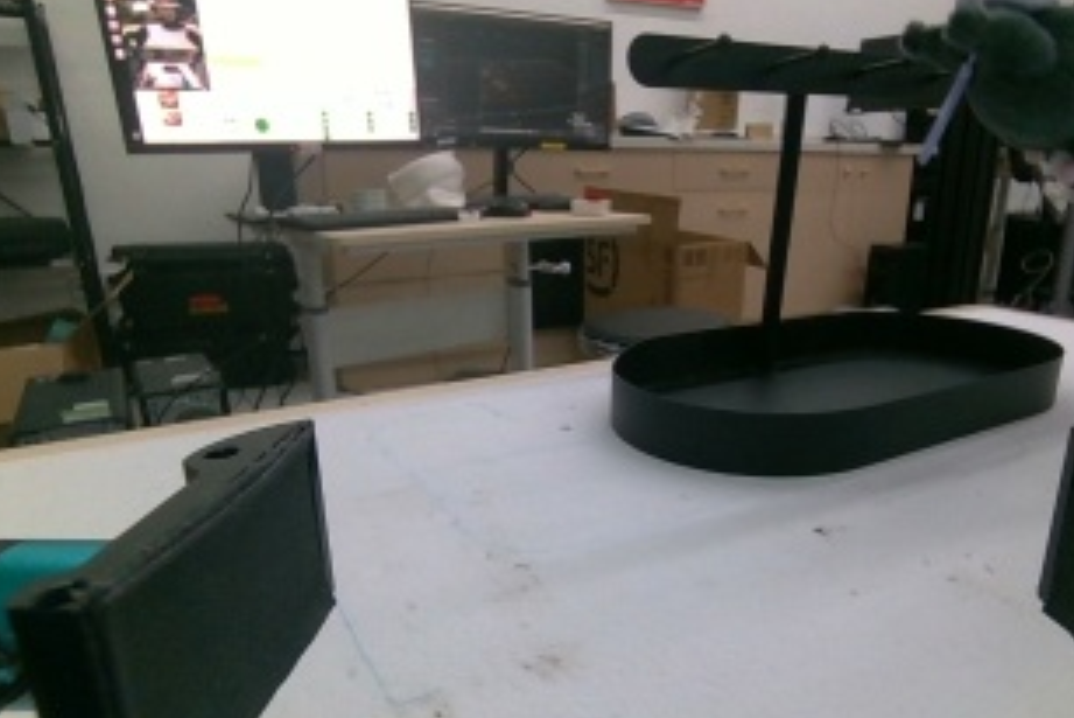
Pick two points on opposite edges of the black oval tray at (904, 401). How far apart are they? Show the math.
Actual size ~ 25.5 cm
Edge pixels: (613, 418), (1058, 368)
Apparent size = sqrt((1058 - 613)**2 + (418 - 368)**2) = 448 px
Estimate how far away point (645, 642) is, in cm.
23.7
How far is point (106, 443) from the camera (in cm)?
41.0
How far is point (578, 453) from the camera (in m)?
0.40
